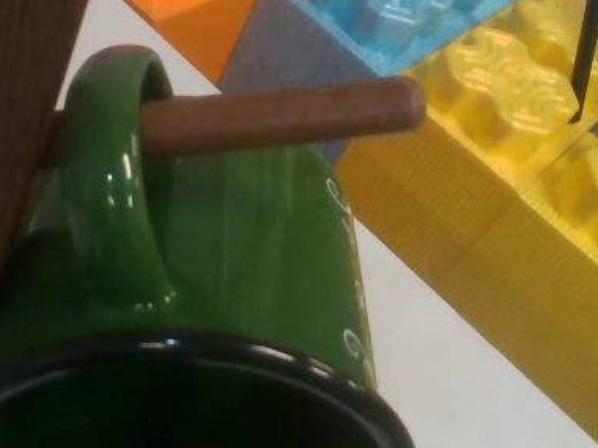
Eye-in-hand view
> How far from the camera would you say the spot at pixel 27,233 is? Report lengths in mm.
178 mm
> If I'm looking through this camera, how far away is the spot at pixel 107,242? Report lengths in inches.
6 in
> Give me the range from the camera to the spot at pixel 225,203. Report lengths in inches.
7 in
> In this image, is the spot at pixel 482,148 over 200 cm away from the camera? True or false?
false
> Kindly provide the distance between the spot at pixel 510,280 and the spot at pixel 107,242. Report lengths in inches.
30 in
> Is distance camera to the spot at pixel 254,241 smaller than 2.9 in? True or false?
false
